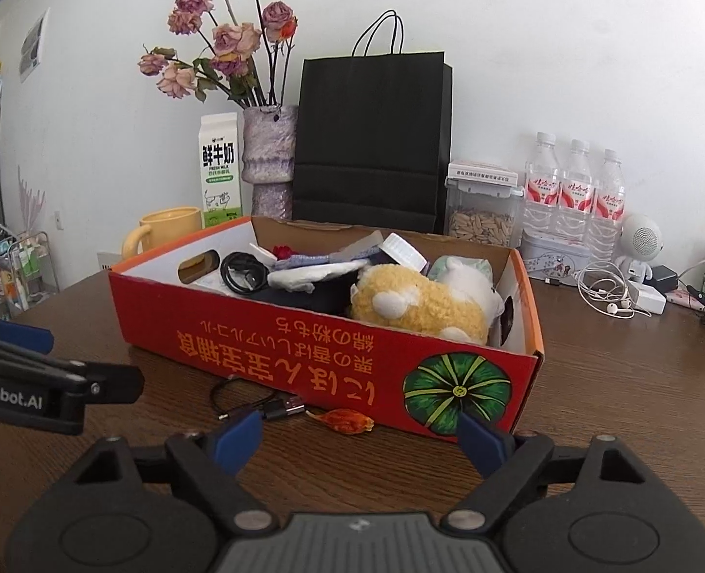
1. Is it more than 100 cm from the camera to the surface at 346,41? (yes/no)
no
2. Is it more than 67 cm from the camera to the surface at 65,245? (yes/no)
yes
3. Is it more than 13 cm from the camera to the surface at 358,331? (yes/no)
yes
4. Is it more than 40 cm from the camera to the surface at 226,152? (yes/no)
yes
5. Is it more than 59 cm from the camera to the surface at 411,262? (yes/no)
no
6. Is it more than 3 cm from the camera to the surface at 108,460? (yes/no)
yes
